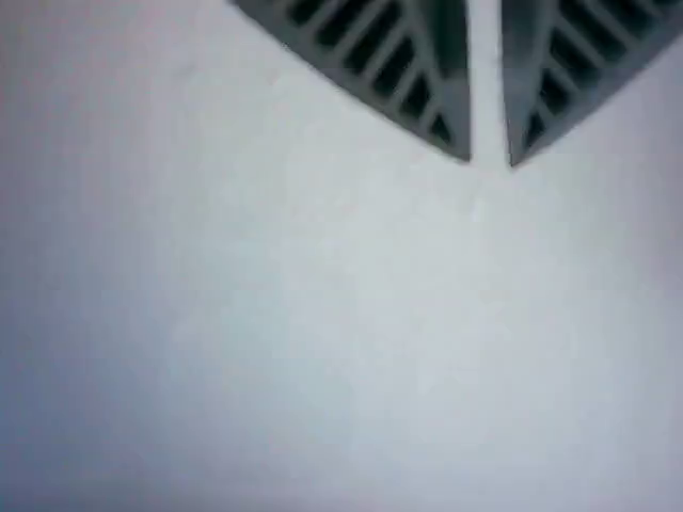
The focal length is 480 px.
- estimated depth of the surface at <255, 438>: 24.1 cm
